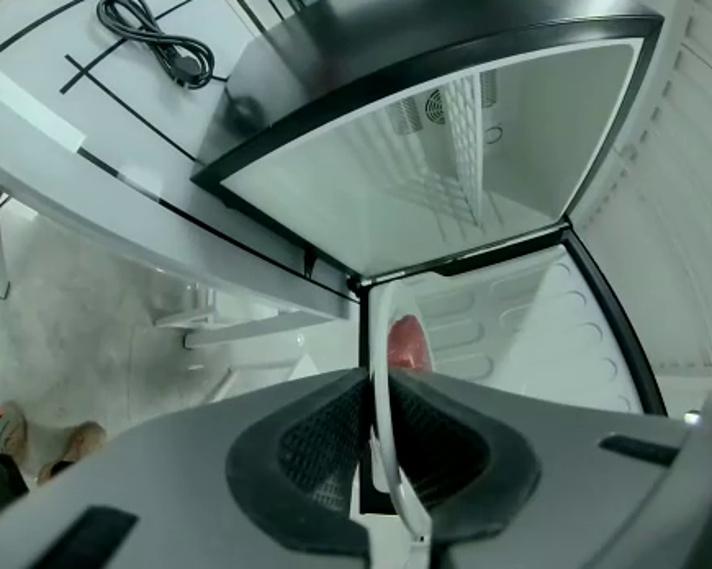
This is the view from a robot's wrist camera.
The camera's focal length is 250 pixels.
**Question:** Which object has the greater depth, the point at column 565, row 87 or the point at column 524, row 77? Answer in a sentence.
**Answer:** The point at column 524, row 77 lies farther out.

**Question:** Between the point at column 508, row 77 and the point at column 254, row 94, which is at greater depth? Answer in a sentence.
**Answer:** The point at column 508, row 77, it's more distant.

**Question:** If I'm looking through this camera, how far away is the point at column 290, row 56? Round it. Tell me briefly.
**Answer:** 20 cm from the camera.

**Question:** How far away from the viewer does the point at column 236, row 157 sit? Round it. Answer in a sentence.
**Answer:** Its depth is about 19 cm.

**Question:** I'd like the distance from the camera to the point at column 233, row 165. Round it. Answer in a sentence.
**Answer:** The camera is 19 cm from the point at column 233, row 165.

